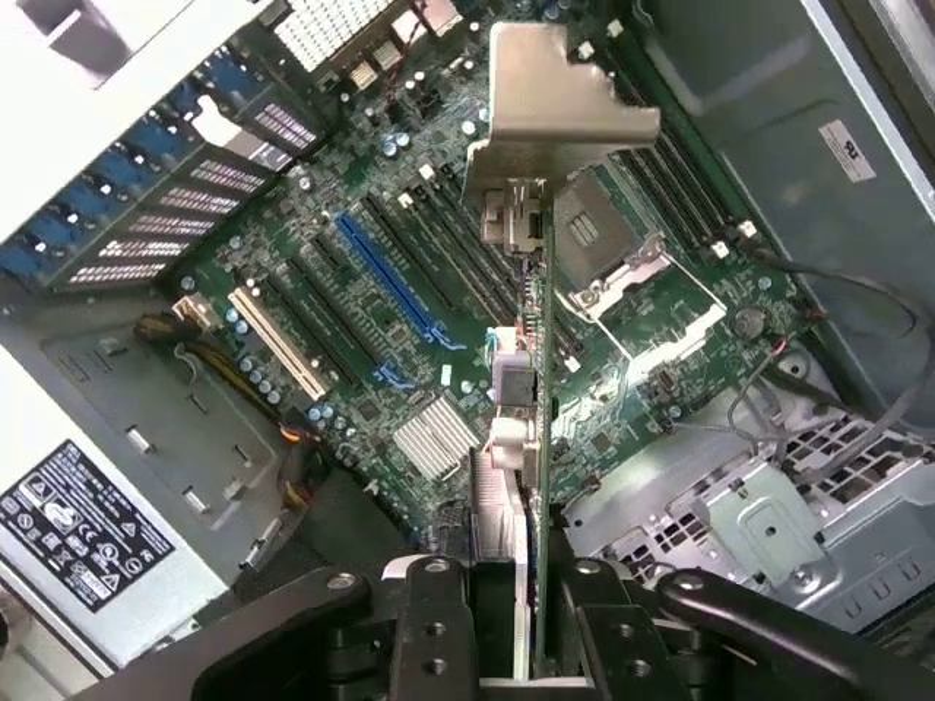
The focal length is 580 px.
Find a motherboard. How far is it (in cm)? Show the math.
Position in the image: (352, 291)
Edge pixels: (333, 74), (643, 447)
Span in the image = √((643 − 333)² + (447 − 74)²) = 485 px
True span ≈ 30.5 cm
Depth = focal length × true span / span in the image = 580 × 30.5 / 485 = 36.5 cm
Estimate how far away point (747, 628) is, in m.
0.089
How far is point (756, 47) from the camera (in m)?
0.262
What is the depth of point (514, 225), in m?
0.122
